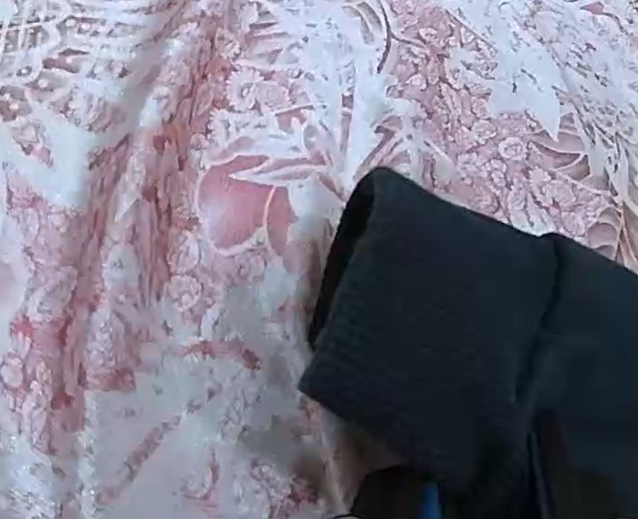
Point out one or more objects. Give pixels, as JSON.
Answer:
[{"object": "pink floral bedspread", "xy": [69, 192]}]

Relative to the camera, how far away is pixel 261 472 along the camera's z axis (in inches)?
4.40

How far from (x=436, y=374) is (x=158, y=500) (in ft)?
0.204

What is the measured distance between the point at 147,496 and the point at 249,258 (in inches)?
2.29

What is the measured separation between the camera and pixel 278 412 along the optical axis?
11.9 centimetres

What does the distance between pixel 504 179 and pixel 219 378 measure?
0.392 ft

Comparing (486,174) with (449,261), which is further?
(486,174)

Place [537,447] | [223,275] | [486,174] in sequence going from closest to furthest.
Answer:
[537,447]
[223,275]
[486,174]

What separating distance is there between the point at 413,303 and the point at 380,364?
13 millimetres

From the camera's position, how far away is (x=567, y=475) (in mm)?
81

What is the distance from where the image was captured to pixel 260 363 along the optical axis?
12.2 cm

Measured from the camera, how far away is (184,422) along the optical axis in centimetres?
11.2

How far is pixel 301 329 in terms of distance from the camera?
5.03 inches

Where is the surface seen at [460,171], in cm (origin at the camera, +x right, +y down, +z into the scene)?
(4.5, -2.9, 17.7)

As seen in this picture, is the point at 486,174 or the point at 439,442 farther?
the point at 486,174

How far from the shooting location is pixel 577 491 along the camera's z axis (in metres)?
0.077

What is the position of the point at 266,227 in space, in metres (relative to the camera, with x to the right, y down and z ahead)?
(-0.013, -0.008, 0.136)

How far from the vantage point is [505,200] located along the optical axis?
17.9 centimetres
